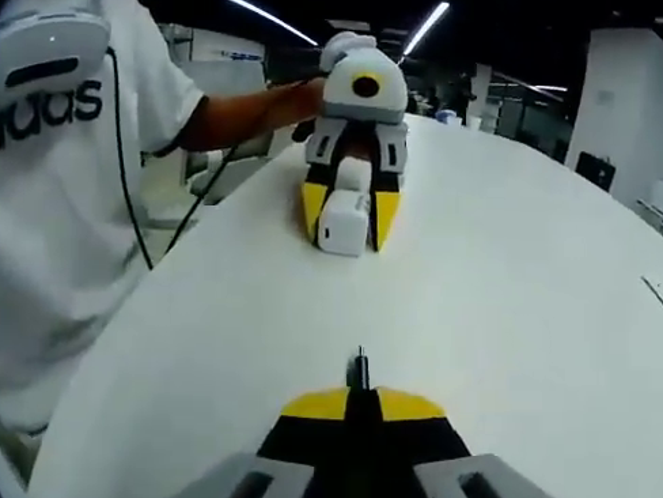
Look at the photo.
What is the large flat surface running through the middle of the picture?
It is a white table.
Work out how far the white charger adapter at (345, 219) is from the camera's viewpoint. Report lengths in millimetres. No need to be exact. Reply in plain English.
208mm.
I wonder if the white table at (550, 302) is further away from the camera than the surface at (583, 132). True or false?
False
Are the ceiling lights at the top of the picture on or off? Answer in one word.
On
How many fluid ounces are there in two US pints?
32 fluid ounces
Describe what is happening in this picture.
A person in a white T-shirt reaches over a white table with a yellow, black and grey gripper that holds a small white block-shaped object, while a similar gripper holding a small dark item is seen at the bottom edge.
